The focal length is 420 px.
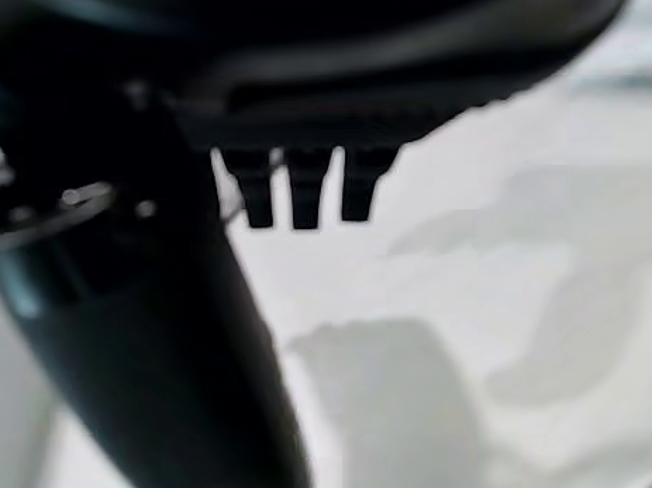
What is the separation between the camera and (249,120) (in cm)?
6.7

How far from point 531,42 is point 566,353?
22.2cm

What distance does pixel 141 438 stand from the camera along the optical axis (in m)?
0.075

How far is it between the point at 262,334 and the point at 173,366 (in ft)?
0.071

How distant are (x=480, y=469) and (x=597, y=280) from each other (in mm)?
125

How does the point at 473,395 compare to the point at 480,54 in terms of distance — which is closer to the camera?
the point at 480,54

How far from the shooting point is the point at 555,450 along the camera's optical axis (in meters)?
0.238

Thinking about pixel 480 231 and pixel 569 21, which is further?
pixel 480 231

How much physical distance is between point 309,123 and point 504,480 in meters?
0.250

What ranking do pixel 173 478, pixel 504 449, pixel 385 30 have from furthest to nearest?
pixel 504 449, pixel 173 478, pixel 385 30

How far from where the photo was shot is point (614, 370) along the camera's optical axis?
23.7 centimetres

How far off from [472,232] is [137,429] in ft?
0.865

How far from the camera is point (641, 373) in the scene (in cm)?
23.6

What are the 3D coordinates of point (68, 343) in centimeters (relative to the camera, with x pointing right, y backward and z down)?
(-4.0, -6.3, 1.5)

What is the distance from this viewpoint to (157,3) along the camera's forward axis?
47 mm

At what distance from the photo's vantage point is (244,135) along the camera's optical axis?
7.3 centimetres

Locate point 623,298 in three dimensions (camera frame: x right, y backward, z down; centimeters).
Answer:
(16.2, -24.5, 3.0)

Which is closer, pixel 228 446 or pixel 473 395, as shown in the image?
pixel 228 446

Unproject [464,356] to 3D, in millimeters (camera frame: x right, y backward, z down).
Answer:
(83, -264, 68)

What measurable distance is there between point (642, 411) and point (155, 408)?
25.8 cm

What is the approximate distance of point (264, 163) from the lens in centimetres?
11.0

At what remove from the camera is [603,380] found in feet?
0.778

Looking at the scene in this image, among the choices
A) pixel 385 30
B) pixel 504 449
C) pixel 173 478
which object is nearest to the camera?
pixel 385 30
